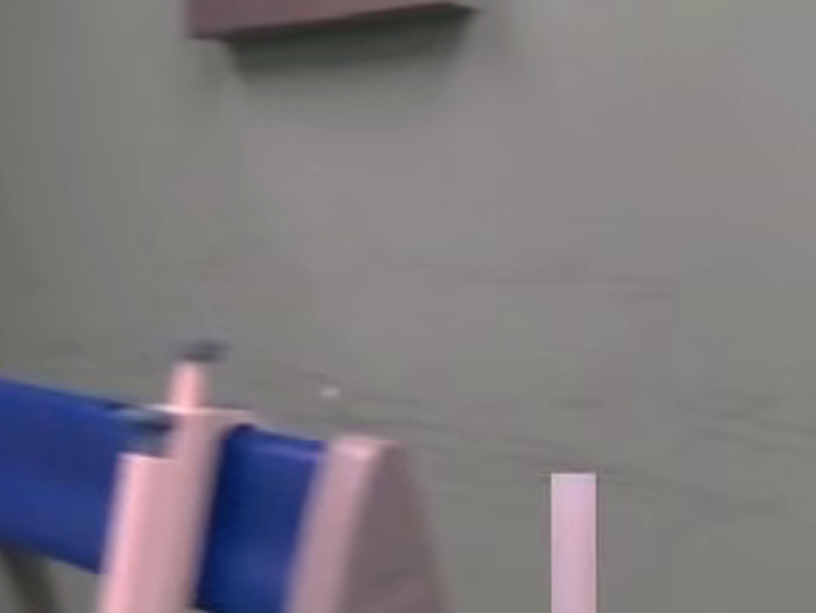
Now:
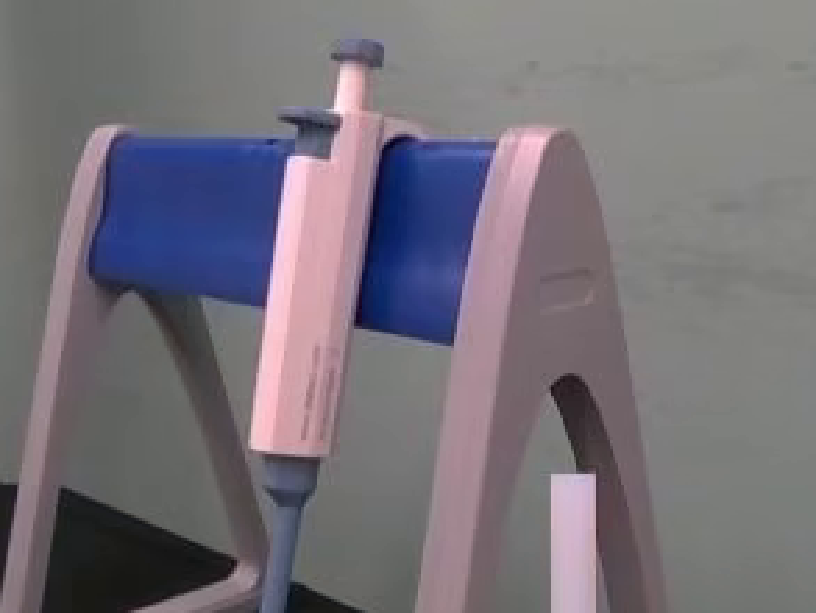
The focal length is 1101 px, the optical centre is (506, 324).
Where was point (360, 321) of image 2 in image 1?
[197, 603]
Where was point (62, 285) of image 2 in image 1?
out of view
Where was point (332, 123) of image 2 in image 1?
[169, 423]
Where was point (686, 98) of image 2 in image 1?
[521, 300]
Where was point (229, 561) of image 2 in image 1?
out of view
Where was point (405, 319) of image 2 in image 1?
[240, 603]
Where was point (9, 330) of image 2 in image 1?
out of view
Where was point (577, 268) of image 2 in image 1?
[401, 565]
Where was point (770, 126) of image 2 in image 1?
[598, 332]
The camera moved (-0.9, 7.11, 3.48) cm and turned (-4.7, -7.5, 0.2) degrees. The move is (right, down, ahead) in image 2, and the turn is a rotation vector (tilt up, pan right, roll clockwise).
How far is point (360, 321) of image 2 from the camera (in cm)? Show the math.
Same point in image 1: (197, 603)
Lens distortion: small
With the camera's turn undone = (197, 603) rotated by (4.7, 7.5, -0.2) degrees = (352, 503)
Disparity in y = 503 - 321 = 182 px
Pixels from centre = 503 - 324 = 179 px
Depth = (focal length × move down - pixels from centre × move ahead) / disparity = (1101 × 7.11 - 179 × 3.48) / 182 = (7828.11 - 622.92) / 182 = 7205.19 / 182 = 39.6 cm
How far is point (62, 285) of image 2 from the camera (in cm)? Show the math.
Same point in image 1: out of view, so can't triangulate
Depth ≈ 52.6 cm
